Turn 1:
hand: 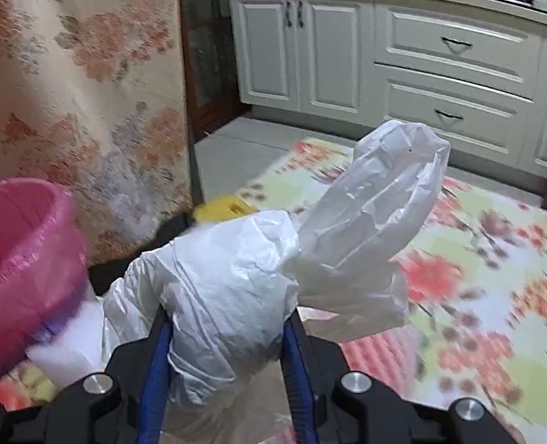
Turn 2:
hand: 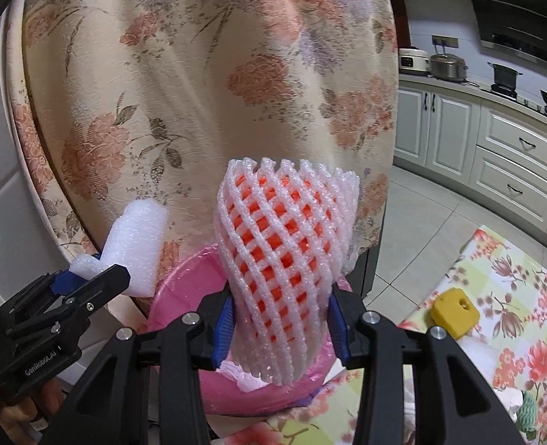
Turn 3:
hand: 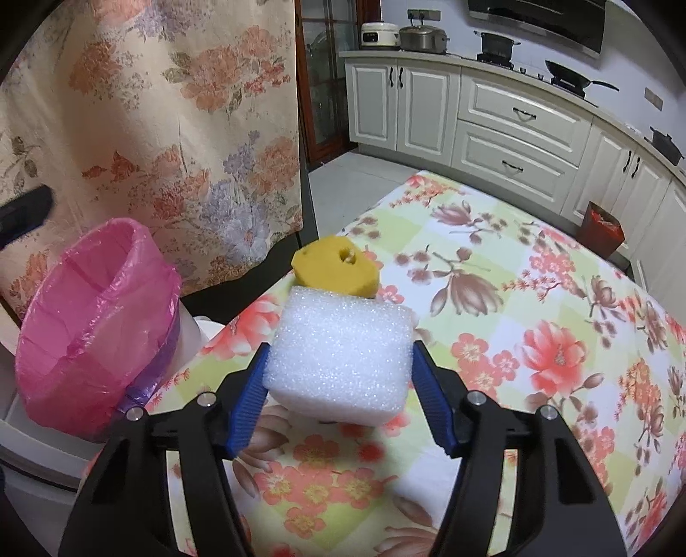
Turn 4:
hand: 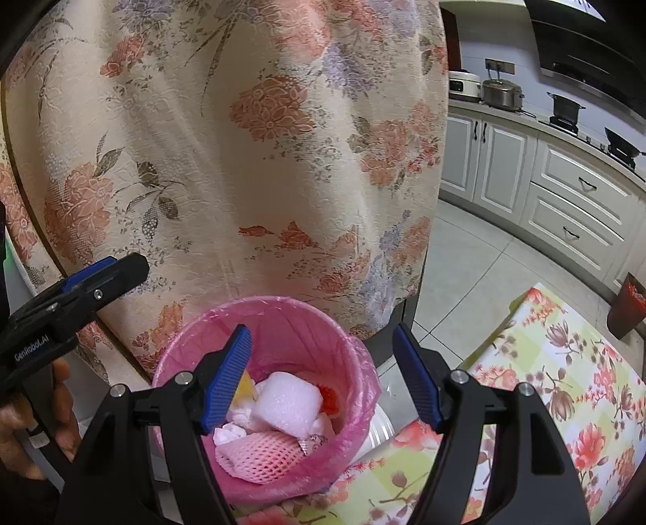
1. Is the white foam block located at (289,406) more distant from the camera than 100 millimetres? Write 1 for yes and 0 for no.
1
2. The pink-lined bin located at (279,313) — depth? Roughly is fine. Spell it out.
three hundred millimetres
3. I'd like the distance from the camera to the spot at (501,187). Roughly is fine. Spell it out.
one thousand two hundred eighteen millimetres
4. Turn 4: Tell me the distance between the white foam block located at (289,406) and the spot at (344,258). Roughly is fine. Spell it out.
two hundred four millimetres
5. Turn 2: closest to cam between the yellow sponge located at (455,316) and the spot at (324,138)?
the yellow sponge located at (455,316)
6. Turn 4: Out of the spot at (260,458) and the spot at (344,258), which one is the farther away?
the spot at (344,258)
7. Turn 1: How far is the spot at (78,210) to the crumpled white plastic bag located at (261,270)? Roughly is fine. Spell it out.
five hundred nine millimetres
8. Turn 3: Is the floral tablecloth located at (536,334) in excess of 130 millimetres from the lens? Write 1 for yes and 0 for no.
1
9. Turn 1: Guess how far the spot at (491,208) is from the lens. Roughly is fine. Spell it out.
four hundred twenty-five millimetres
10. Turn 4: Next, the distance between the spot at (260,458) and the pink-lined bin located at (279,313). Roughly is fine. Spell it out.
one hundred eighty-one millimetres
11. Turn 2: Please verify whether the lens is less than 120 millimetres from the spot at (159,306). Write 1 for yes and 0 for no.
0
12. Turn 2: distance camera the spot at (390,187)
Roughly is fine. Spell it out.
one thousand five hundred twenty millimetres
